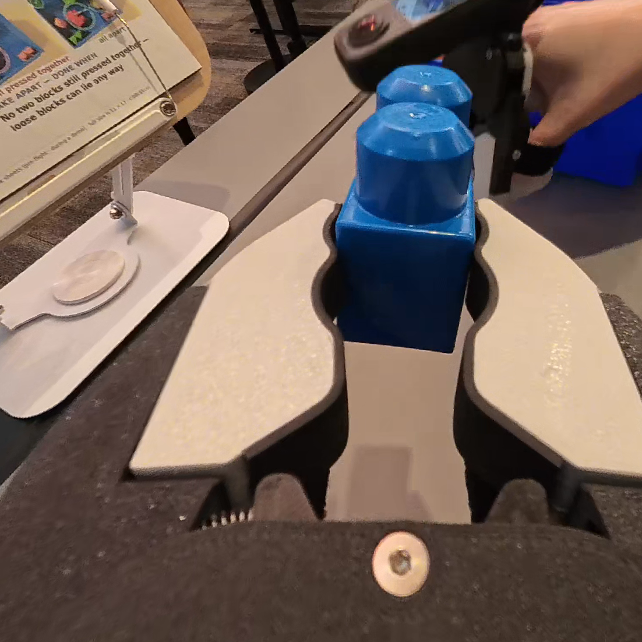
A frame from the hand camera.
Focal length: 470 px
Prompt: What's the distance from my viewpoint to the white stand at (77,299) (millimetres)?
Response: 452 millimetres

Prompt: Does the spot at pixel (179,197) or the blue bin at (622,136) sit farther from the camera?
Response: the spot at pixel (179,197)

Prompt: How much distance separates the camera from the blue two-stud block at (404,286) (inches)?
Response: 4.4 inches

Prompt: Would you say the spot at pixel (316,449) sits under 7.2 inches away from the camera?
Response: yep

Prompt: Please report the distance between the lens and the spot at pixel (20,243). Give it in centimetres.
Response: 190.1 centimetres

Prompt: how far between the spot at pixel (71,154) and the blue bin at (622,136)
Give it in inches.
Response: 15.9 inches

